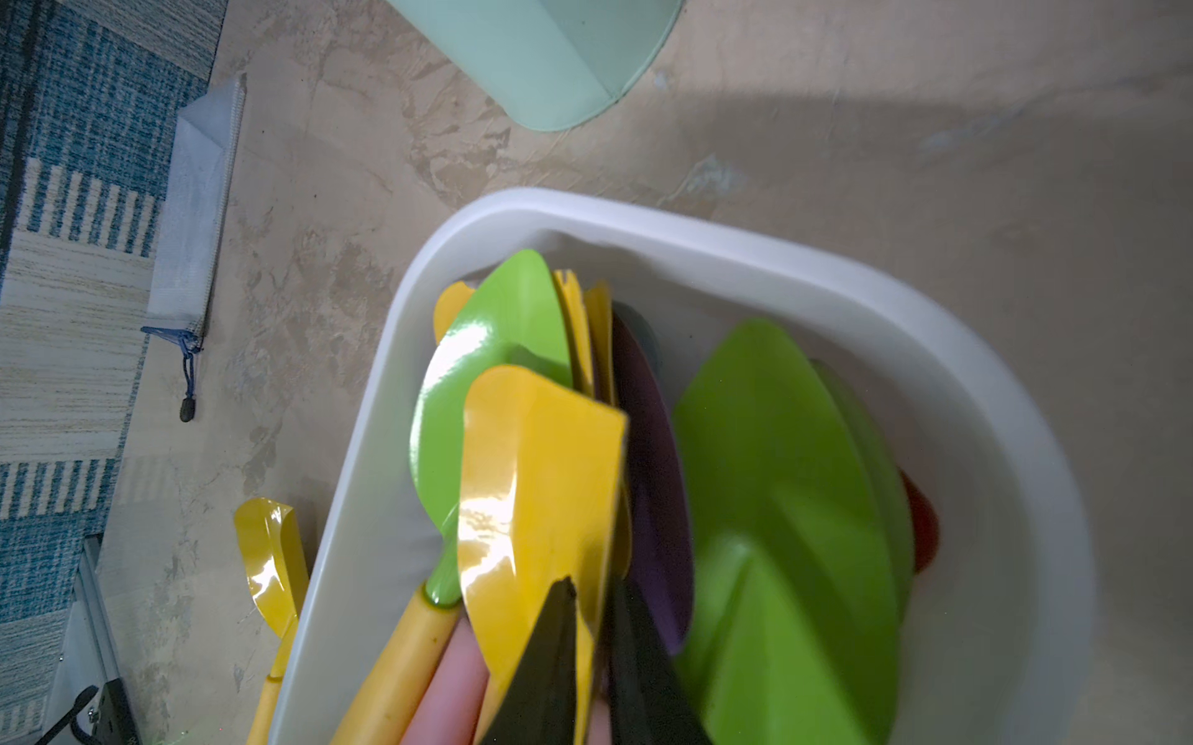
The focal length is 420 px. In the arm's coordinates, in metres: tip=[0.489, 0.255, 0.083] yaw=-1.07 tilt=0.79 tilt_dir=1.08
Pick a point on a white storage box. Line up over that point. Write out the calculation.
White storage box: pixel (709, 246)
Going straight down, the gripper lands at: (591, 608)
Error right in the picture: about 0.032 m
Error up in the picture: about 0.070 m
Picture right, in the arm's axes = (cos(yaw), sin(yaw)) = (cos(-1.07), sin(-1.07)) = (0.480, -0.877)
Picture up, in the arm's axes = (-sin(yaw), cos(yaw)) = (0.877, 0.480)
Move = error right * picture right + error up * picture up = 0.032 * (0.480, -0.877) + 0.070 * (0.877, 0.480) = (0.077, 0.006) m
Target = tip + move = (0.489, 0.255) + (0.077, 0.006) = (0.566, 0.261) m
Length of the move = sqrt(0.077^2 + 0.006^2) = 0.077 m
Lined up before the move (within 0.02 m)? 0.077 >= 0.02, so no
